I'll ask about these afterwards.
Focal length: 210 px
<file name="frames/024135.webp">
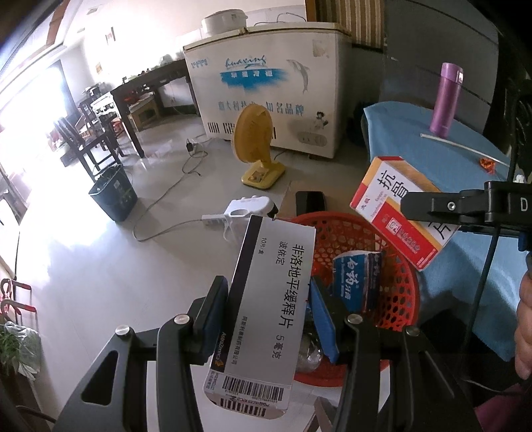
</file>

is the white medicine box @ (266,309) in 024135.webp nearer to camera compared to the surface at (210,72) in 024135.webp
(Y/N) Y
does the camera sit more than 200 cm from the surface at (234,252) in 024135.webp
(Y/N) N
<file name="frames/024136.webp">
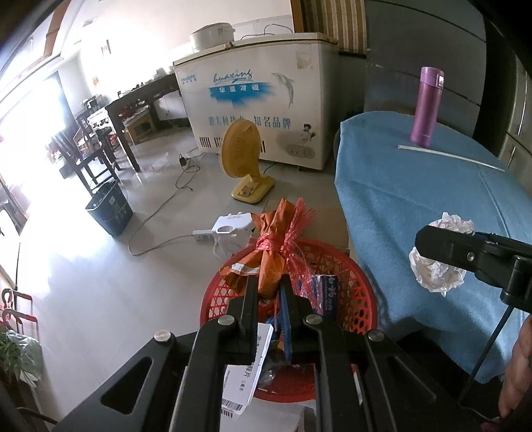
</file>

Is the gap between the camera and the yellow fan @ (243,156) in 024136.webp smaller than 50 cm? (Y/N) N
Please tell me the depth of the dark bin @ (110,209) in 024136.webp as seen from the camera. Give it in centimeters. About 104.2 cm.
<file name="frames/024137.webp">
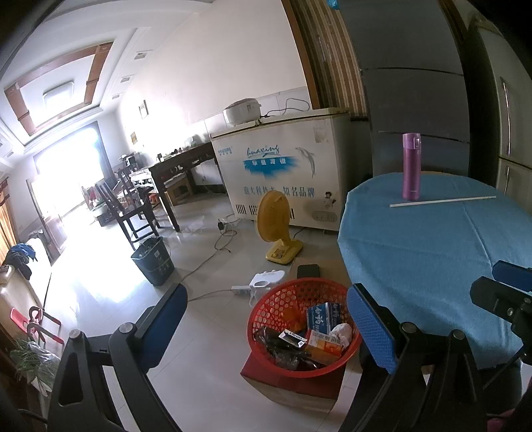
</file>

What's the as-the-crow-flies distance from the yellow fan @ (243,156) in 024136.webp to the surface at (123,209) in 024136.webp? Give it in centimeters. About 91.1 cm.
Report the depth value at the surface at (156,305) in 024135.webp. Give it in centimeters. About 78.0 cm from the camera.
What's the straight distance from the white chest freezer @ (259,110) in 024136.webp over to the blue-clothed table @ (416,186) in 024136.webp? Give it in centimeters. ~105.6 cm
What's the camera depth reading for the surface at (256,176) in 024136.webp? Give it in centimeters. Somewhere near 120.2 cm.
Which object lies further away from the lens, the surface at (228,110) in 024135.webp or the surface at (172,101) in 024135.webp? The surface at (172,101) in 024135.webp lies farther out.
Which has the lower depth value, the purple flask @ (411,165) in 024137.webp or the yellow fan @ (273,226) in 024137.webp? The purple flask is closest.
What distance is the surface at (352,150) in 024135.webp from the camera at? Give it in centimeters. It's 129.5 cm away.
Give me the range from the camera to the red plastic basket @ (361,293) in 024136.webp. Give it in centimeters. Roughly 25.1 cm from the viewpoint.
